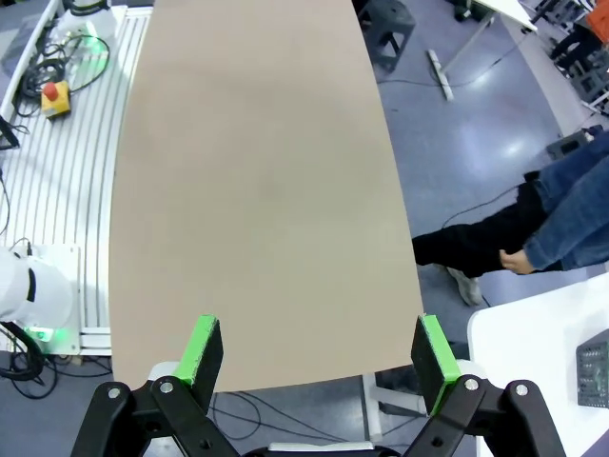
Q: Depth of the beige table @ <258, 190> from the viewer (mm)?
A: The camera is 659 mm from the beige table @ <258, 190>.
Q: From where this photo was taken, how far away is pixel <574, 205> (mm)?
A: 664 mm from the camera.
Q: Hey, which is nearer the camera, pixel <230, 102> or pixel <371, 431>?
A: Going with pixel <230, 102>.
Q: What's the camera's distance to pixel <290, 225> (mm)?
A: Looks like 658 mm.
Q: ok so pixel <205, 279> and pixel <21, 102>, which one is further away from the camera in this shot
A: That would be pixel <21, 102>.
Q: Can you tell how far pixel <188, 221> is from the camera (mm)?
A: Roughly 606 mm from the viewpoint.
